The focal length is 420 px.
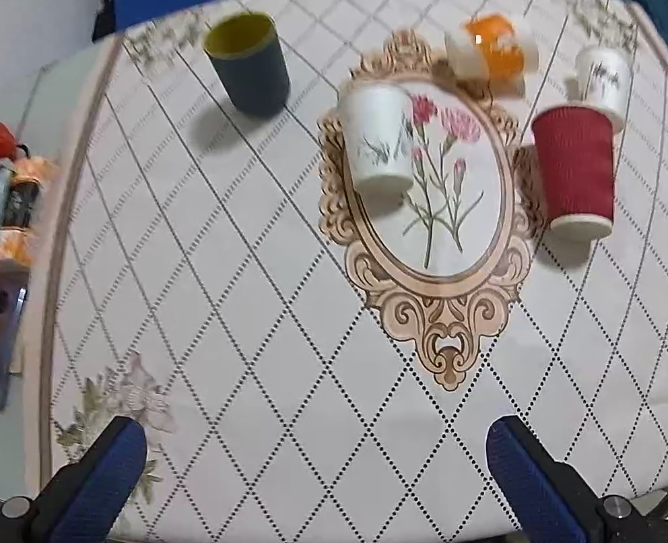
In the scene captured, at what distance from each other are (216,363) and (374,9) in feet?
1.57

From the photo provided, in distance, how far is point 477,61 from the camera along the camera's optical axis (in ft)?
1.24

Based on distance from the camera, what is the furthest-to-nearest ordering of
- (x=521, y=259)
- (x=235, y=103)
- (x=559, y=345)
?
(x=235, y=103) → (x=521, y=259) → (x=559, y=345)

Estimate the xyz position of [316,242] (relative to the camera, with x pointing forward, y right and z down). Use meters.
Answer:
(0.381, -0.016, -0.027)

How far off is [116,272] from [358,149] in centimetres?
27.5

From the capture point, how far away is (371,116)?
1.123 ft

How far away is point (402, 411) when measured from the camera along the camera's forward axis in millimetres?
329

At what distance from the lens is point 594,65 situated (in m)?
0.35

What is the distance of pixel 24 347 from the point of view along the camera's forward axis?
1.238ft

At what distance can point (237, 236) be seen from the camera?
391mm

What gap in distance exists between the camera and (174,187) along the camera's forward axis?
417 millimetres

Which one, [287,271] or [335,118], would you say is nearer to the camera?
[287,271]

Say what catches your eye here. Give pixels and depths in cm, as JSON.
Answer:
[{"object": "patterned tablecloth", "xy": [244, 352], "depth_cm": 35.7}, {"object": "white floral cup", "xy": [378, 139], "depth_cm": 34.0}, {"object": "red ribbed cup", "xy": [574, 169], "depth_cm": 31.2}, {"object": "orange cup", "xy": [490, 45], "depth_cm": 36.1}, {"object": "dark blue cup", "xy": [248, 61], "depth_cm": 34.3}]

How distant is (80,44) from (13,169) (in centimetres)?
74.2

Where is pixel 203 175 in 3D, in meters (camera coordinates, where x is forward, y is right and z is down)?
(0.417, -0.138, -0.104)

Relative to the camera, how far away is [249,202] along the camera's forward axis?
401 millimetres

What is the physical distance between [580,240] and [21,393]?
633 mm

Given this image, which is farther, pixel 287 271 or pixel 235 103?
pixel 235 103
